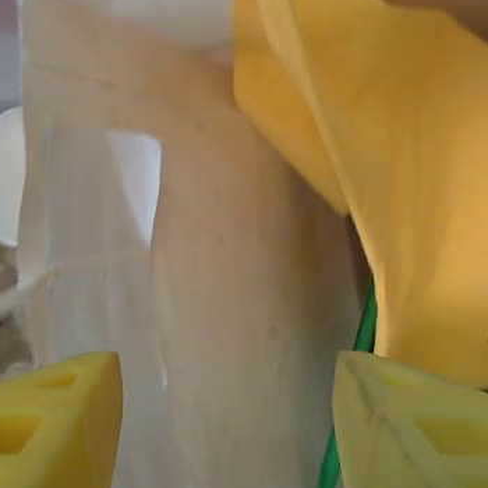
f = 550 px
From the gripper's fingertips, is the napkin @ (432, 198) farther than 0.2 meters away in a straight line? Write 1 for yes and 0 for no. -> 0
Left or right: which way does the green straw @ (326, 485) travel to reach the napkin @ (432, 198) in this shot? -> right
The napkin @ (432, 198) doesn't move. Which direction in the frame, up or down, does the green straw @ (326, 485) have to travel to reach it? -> up
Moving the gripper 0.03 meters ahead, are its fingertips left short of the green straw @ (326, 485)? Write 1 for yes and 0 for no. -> 1
